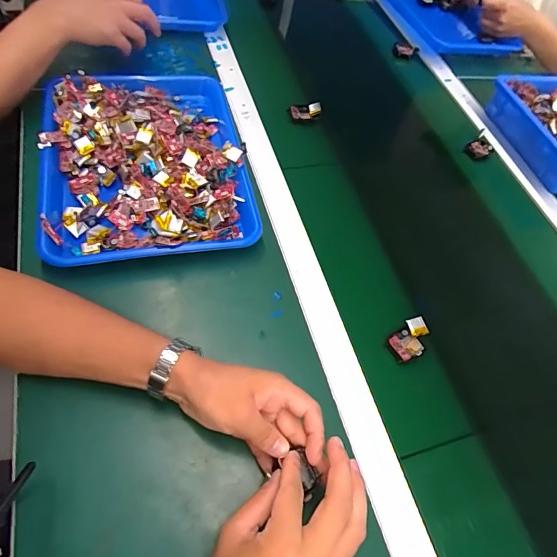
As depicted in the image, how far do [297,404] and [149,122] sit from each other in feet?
1.348

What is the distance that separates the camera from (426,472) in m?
0.408

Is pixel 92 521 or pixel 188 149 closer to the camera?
pixel 92 521

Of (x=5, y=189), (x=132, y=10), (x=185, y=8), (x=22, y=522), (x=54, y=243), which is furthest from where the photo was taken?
(x=185, y=8)

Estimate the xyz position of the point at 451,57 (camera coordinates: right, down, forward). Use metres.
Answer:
(0.355, -0.452, 0.838)

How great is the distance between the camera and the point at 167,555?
33.5 centimetres

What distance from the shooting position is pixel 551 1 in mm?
935

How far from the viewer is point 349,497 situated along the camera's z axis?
11.69 inches

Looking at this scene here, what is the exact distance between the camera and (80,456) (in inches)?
14.31

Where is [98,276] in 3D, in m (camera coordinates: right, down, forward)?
(-0.197, -0.003, 0.448)

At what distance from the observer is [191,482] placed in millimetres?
367

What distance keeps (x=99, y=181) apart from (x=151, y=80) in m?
0.199

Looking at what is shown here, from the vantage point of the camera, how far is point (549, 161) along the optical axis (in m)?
0.643

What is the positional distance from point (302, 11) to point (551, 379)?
3.966 feet

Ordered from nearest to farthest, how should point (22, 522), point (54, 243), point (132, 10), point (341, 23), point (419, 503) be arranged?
point (22, 522)
point (419, 503)
point (54, 243)
point (132, 10)
point (341, 23)

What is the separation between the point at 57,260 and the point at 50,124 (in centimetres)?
21.3

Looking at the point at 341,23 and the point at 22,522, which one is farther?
the point at 341,23

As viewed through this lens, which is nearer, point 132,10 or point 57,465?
point 57,465

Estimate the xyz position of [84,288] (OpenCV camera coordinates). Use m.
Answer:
(-0.212, 0.011, 0.447)

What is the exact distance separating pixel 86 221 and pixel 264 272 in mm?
216

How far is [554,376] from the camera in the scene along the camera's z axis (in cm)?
51.9

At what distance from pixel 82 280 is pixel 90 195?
0.375 ft

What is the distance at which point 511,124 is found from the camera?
2.258 feet
